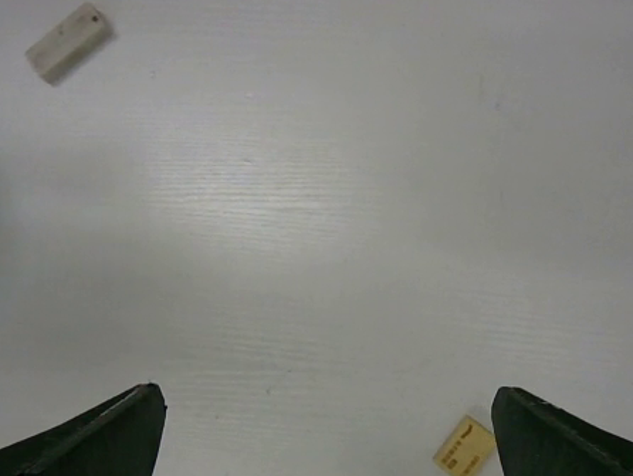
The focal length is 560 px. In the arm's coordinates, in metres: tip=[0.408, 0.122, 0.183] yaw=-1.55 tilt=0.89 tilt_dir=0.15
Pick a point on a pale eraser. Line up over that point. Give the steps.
Pale eraser: pixel (84, 30)
Spot straight below the gripper: (377, 363)
Gap right in the picture ≈ -0.185 m
Gap up in the picture ≈ 0.212 m
Picture right, in the arm's axes = (cos(yaw), sin(yaw)) = (cos(-1.55), sin(-1.55)) = (0.021, -1.000)
Picture up, in the arm's axes = (-sin(yaw), cos(yaw)) = (1.000, 0.021)
Move = gap right * picture right + gap up * picture up = -0.185 * (0.021, -1.000) + 0.212 * (1.000, 0.021) = (0.208, 0.189) m
New position = tip + move = (0.408, 0.122) + (0.208, 0.189) = (0.616, 0.311) m
Length of the move = sqrt(0.208^2 + 0.189^2) = 0.281 m
Lined up before moving (within 0.02 m)? 0.281 >= 0.02, so no
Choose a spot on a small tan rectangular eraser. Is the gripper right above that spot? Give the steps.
Small tan rectangular eraser: pixel (469, 444)
Spot straight below the gripper: (377, 363)
Gap right in the picture ≈ 0.051 m
Gap up in the picture ≈ -0.043 m
Picture right, in the arm's axes = (cos(yaw), sin(yaw)) = (cos(-1.55), sin(-1.55)) = (0.021, -1.000)
Picture up, in the arm's axes = (-sin(yaw), cos(yaw)) = (1.000, 0.021)
Move = gap right * picture right + gap up * picture up = 0.051 * (0.021, -1.000) + (-0.043) * (1.000, 0.021) = (-0.042, -0.052) m
New position = tip + move = (0.408, 0.122) + (-0.042, -0.052) = (0.366, 0.070) m
Length of the move = sqrt((-0.042)^2 + (-0.052)^2) = 0.067 m
Lined up (within 0.02 m)? 0.067 >= 0.02, so no
